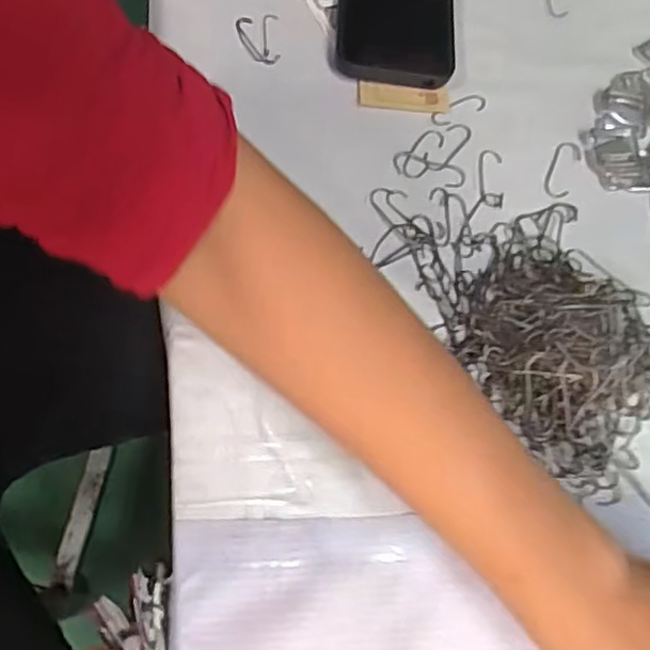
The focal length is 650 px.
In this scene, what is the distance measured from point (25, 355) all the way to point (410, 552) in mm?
296

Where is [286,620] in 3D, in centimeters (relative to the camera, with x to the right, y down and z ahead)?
(-2.2, 13.1, 34.1)

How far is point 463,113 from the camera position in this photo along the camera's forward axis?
43.6cm

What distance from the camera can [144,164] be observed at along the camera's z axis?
19.6 cm

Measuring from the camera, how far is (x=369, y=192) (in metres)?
0.407

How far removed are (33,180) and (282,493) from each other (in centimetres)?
21.8

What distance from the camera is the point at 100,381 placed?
0.491 meters

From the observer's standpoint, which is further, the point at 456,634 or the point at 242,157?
the point at 456,634

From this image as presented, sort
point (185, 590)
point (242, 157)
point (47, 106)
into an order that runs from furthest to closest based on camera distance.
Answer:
1. point (185, 590)
2. point (242, 157)
3. point (47, 106)

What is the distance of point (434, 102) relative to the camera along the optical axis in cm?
43.1

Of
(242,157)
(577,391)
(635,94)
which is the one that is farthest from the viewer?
(635,94)

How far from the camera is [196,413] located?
0.360 metres

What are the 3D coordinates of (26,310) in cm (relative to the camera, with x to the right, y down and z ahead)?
(-22.1, -1.2, 46.2)

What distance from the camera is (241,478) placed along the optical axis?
35.4cm

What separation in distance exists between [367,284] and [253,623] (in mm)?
180

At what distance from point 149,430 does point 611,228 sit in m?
0.345

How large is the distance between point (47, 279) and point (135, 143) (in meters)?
0.305

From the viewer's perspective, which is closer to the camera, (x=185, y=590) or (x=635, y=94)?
(x=185, y=590)

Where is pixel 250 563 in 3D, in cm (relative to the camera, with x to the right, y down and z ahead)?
(-4.0, 10.9, 34.4)

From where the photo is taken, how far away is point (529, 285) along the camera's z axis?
0.390 m

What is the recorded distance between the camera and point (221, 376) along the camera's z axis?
0.362 metres

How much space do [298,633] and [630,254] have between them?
28.2 cm

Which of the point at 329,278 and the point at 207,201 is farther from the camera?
the point at 329,278
